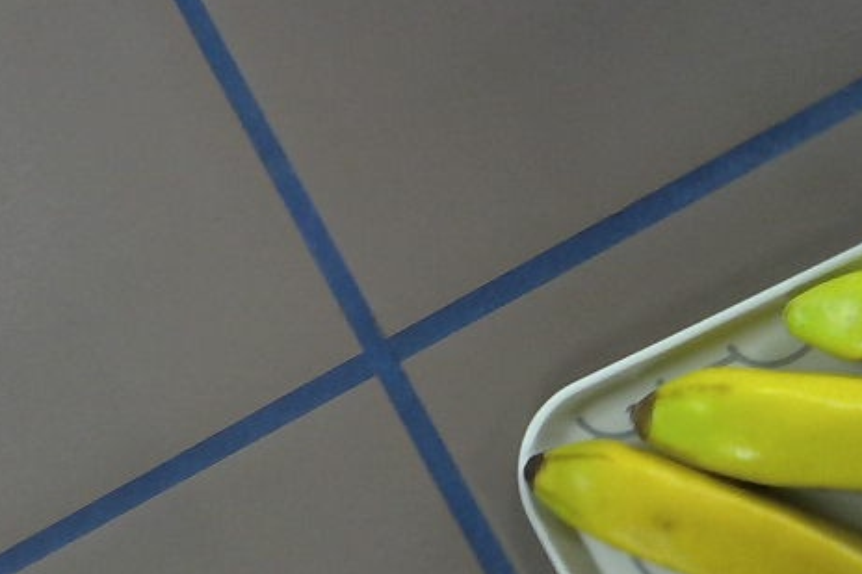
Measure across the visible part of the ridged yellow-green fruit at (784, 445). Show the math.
Physical size ≈ 3.3 cm
Opposite edges: (782, 486), (790, 373)
Size in pixels = sqrt((790 - 782)^2 + (486 - 373)^2) = 113 px
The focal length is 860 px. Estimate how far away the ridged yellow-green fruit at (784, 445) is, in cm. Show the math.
Distance from the camera = focal length * physical size / size in pixels = 860 * 3.3 / 113 = 25.1 cm
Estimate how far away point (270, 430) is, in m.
0.33
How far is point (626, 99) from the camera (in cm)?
30.1
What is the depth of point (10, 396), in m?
0.35
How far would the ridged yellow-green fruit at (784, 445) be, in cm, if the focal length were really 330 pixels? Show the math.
Distance from the camera = focal length * physical size / size in pixels = 330 * 3.3 / 113 = 9.6 cm
